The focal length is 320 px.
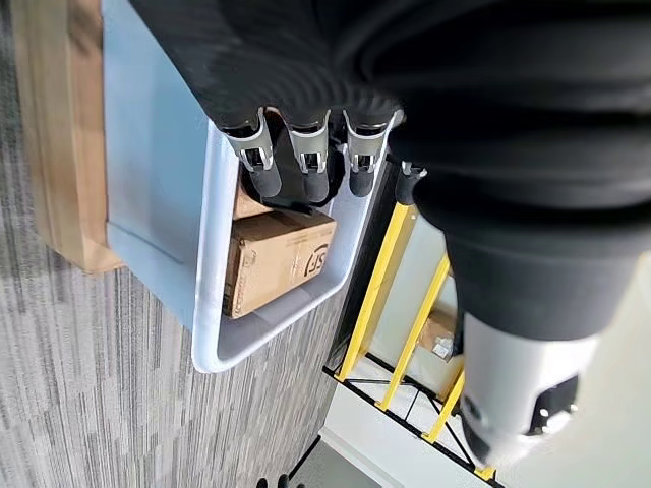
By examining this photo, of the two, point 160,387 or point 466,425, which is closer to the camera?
point 466,425

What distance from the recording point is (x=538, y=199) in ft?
0.162

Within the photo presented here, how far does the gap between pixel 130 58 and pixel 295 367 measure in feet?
4.836

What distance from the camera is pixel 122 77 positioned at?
0.389 metres

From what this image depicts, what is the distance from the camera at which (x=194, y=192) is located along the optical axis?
35.3 cm

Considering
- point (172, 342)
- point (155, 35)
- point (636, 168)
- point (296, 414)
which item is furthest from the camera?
point (296, 414)

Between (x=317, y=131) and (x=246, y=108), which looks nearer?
(x=246, y=108)

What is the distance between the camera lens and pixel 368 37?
0.054 m

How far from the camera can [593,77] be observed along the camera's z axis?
4.1 centimetres

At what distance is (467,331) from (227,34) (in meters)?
0.079

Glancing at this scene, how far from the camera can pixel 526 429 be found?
62mm

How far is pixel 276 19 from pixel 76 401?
3.076 feet

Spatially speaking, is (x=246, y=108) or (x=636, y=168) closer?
(x=636, y=168)

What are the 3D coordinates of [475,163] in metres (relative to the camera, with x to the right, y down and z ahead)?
(0.023, -0.016, 0.052)

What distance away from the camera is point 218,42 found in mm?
68

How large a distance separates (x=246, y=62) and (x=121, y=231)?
480 mm

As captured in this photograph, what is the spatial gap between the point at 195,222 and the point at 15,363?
0.540 meters

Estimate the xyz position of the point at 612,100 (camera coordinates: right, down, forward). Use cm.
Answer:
(3.7, -2.1, 4.1)

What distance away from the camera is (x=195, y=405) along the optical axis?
1070 millimetres

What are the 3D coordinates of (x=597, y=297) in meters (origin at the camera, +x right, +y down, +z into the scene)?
(0.042, 0.006, 0.050)

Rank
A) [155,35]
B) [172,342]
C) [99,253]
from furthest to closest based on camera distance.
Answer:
[172,342] > [99,253] > [155,35]

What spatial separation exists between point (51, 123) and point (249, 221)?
28.9 cm

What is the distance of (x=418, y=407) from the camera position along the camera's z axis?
1.966 meters
